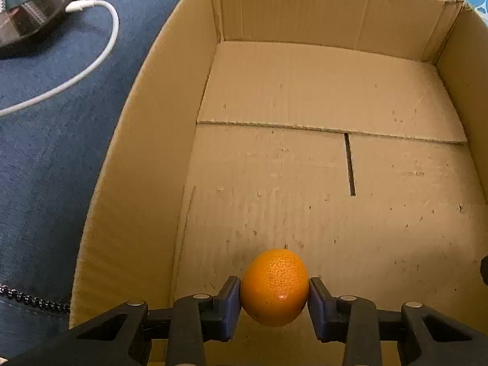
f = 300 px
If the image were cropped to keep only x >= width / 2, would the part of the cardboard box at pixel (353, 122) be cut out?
no

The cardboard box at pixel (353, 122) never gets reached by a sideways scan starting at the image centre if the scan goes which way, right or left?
left

